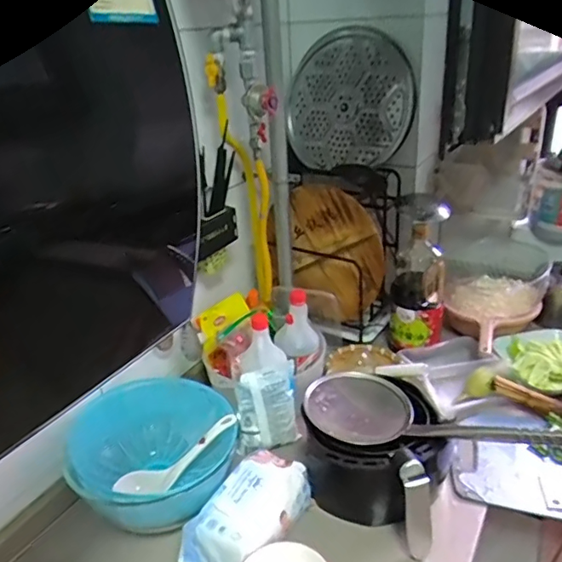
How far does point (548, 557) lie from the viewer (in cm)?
89.9

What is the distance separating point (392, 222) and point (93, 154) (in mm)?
842

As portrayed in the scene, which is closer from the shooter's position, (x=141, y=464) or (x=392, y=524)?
(x=392, y=524)

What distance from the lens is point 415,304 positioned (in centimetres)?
110.4

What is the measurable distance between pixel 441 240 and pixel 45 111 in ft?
3.671

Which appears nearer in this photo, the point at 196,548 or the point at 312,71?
the point at 196,548

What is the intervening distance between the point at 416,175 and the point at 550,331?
44.8 cm

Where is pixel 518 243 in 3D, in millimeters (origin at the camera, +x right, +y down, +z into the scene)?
(585, -91, 1307)

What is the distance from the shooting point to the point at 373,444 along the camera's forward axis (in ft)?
2.666

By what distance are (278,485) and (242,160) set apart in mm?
605

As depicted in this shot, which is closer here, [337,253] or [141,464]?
[141,464]

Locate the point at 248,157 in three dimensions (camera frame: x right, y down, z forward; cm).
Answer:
(-6.3, -23.7, 102.3)

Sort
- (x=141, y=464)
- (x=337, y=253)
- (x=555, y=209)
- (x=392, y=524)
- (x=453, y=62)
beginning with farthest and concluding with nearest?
(x=555, y=209) → (x=337, y=253) → (x=141, y=464) → (x=392, y=524) → (x=453, y=62)

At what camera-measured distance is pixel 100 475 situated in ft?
2.818

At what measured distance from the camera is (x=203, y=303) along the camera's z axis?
111.0cm

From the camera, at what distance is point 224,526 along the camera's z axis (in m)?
0.711

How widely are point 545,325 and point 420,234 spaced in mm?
398

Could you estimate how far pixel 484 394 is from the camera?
989 mm

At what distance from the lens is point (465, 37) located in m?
0.647

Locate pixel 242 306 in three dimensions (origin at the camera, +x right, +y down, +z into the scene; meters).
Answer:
(-0.078, 0.051, 1.077)

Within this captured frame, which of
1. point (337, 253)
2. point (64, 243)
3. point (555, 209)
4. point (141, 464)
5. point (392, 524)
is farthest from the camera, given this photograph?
point (64, 243)

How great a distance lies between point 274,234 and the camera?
3.677ft

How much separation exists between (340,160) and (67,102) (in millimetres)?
773
